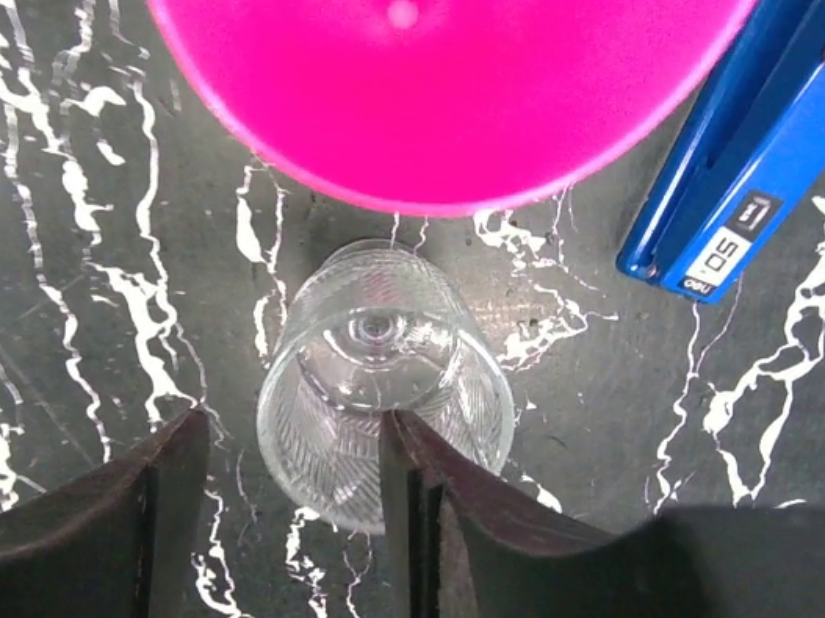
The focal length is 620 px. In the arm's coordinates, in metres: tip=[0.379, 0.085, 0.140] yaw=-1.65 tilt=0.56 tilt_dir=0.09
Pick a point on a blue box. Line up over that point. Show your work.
Blue box: at (733, 158)
Spot straight below the gripper: (330, 296)
Gap right in the image ≈ 0.139 m
Gap up in the image ≈ 0.060 m
Image right, in the arm's axes = (cos(yaw), sin(yaw)) = (cos(-1.65), sin(-1.65)) = (-0.079, -0.997)
Image up, in the arm's axes = (-sin(yaw), cos(yaw)) = (0.997, -0.079)
Move = gap right * image right + gap up * image up = 0.139 * (-0.079, -0.997) + 0.060 * (0.997, -0.079) = (0.049, -0.143) m
Target = tip + move = (0.379, 0.085) + (0.049, -0.143) = (0.428, -0.058) m
Length of the move = sqrt(0.049^2 + (-0.143)^2) = 0.151 m
Lined up before the move (within 0.02 m)? 0.151 >= 0.02, so no
